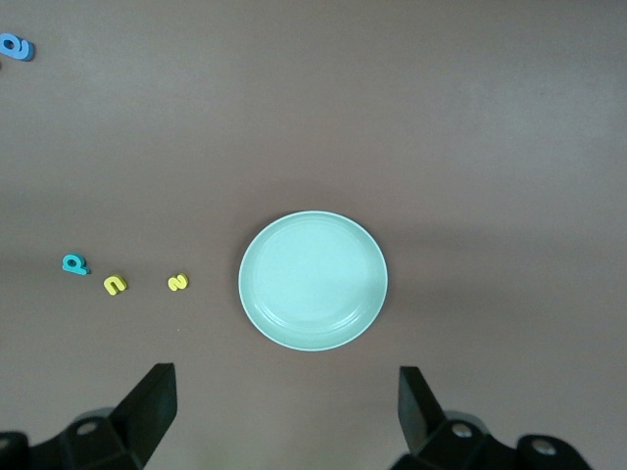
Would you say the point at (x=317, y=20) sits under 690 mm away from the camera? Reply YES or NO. YES
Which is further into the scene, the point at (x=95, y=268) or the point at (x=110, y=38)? the point at (x=95, y=268)
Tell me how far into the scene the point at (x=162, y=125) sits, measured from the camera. 469 mm
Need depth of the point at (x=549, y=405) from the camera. 600 mm
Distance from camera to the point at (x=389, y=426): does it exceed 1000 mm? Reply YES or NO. NO
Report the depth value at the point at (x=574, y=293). 552 mm
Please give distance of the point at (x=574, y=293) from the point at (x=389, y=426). 345 mm
